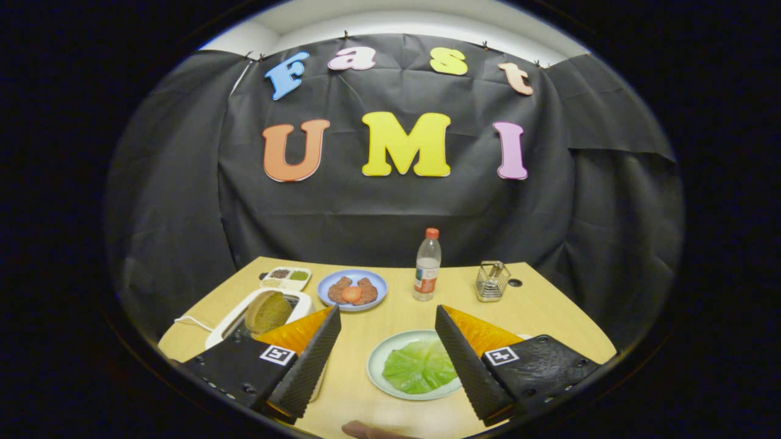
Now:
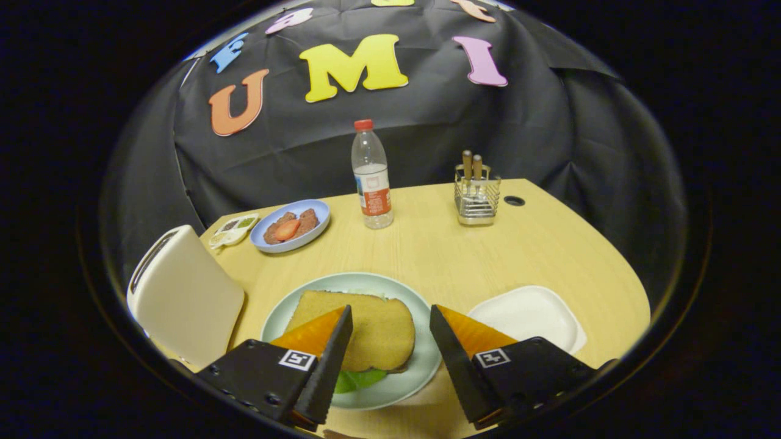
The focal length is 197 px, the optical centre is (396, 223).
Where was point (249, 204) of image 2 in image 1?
[290, 253]
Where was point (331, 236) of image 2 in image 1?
[389, 303]
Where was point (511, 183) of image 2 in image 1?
[514, 266]
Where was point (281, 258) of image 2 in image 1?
[351, 315]
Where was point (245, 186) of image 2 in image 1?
[289, 236]
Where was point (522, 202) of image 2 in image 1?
[520, 284]
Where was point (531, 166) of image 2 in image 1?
[531, 247]
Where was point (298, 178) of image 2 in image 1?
[343, 242]
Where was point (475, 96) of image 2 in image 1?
[500, 188]
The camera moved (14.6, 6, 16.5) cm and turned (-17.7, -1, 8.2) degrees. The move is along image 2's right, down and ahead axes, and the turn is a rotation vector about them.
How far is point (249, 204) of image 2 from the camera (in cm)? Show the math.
Match in image 1: (290, 253)
Lens distortion: too large to triangulate
Depth ≈ 64.7 cm
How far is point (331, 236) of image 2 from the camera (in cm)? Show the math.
Match in image 1: (389, 303)
Lens distortion: too large to triangulate
Depth ≈ 38.7 cm
